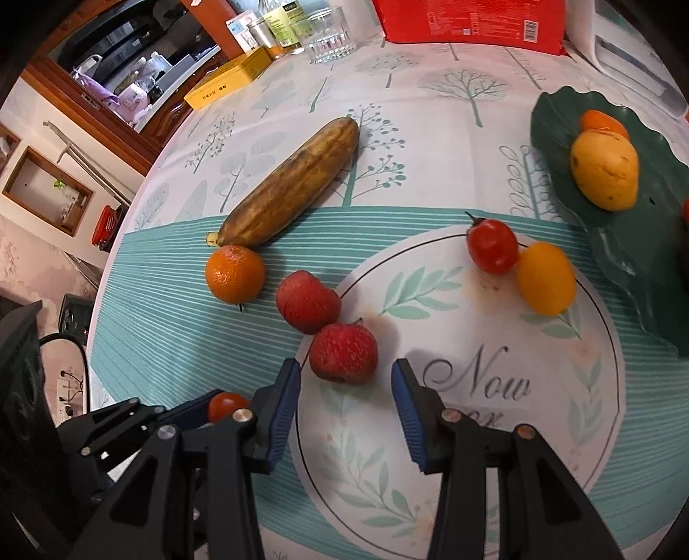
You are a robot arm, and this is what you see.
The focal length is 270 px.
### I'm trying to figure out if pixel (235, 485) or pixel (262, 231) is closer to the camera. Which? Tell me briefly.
The nearer one is pixel (235, 485).

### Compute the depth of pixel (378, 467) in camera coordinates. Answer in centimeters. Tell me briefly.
Close to 11.7 centimetres.

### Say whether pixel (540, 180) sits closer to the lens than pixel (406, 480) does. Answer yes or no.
no

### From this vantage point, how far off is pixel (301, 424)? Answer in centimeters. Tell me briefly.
About 13.8 centimetres from the camera.

